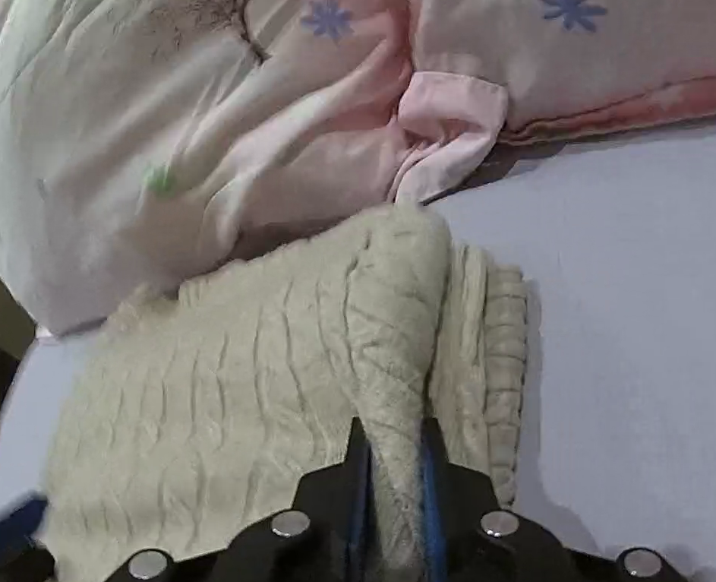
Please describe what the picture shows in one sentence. A black gripper holds a fold of a cream cable-knit garment lying on a pale sheet, with pink and white floral bedding behind it.
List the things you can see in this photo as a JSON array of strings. ["cream cable-knit garment", "pink and white bedding with blue flowers", "pale lavender sheet", "black gripper jaws"]
Compare the sweater at pixel x=246, y=389 with pixel x=269, y=216: which one is closer to the camera? the sweater at pixel x=246, y=389
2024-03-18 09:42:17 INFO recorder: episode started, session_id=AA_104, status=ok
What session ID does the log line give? AA_104
Say which is nearer to the lens: pixel x=553, y=352 or pixel x=687, y=545. pixel x=687, y=545
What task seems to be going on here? Folding a knitted garment
depth from camera for pixel x=667, y=428
(Unit: cm) about 10.5 cm
